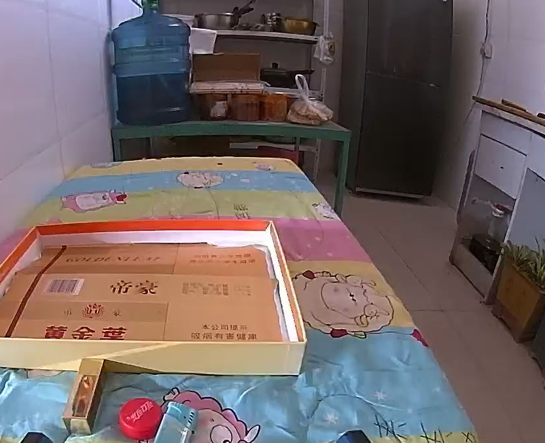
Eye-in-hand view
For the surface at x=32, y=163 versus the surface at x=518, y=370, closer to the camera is the surface at x=32, y=163.
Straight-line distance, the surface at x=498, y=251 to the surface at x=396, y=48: 1296 mm.
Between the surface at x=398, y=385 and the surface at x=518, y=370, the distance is 1141 mm.
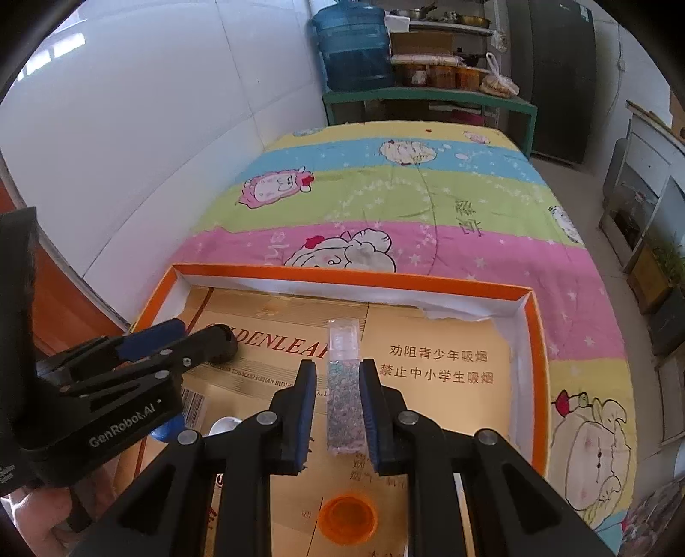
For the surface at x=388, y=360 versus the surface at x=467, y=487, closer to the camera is the surface at x=467, y=487.
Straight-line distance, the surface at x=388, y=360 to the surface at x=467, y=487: 105 mm.
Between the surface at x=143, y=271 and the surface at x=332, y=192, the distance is 260 mm.
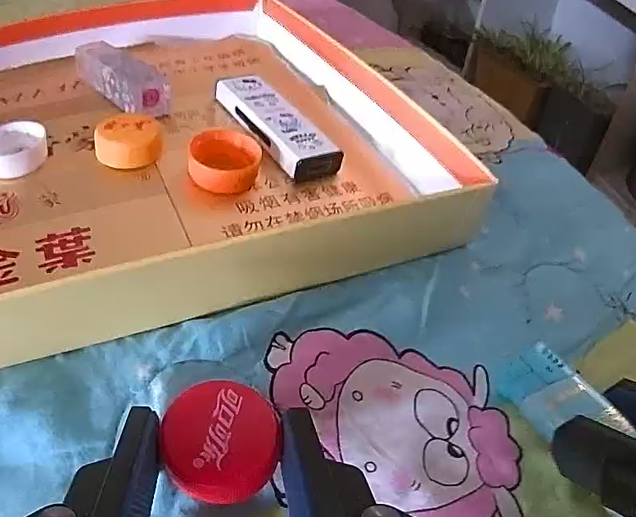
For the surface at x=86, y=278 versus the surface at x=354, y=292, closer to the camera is the surface at x=86, y=278.
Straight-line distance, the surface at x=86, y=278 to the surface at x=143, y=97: 130 mm.
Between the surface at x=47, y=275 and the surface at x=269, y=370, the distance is 85 mm.
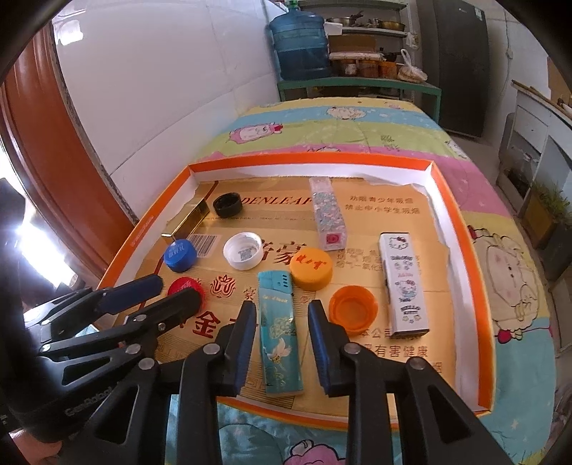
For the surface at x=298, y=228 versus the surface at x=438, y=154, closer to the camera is the surface at x=298, y=228.
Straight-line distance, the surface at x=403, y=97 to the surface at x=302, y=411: 2310 mm.
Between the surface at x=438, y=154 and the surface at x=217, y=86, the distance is 519 mm.
